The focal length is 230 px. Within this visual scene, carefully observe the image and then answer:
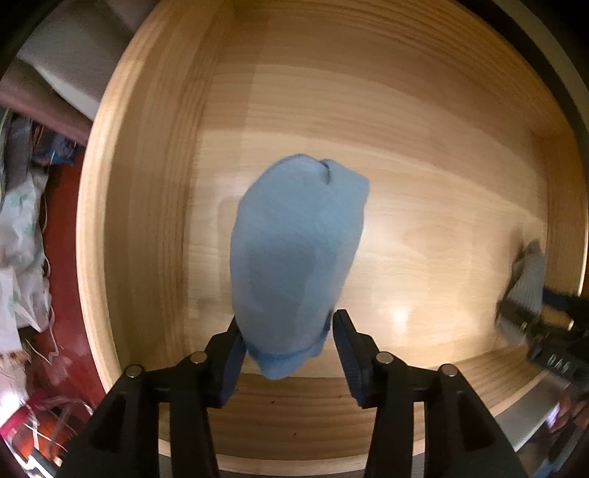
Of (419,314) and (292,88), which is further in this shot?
(419,314)

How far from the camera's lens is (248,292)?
8.6 cm

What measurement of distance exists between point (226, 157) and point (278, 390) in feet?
0.524

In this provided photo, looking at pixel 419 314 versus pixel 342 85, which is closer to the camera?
pixel 342 85

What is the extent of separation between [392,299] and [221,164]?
143 mm

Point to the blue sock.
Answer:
(294, 257)

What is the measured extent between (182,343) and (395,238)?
163 mm

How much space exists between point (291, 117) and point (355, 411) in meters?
0.206

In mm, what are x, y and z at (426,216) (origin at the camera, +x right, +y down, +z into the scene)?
(95, -26, 137)

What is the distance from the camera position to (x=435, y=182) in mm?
134

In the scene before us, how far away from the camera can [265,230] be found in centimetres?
7.8

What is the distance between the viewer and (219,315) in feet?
0.449

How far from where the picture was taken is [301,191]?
0.076 m

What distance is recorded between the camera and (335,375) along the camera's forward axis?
149 mm

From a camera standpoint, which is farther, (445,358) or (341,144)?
(445,358)

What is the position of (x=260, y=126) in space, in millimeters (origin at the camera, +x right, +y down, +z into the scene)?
(-19, -79, 124)

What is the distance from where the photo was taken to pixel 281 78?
0.120 meters

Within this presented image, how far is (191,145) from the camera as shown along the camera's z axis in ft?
0.392
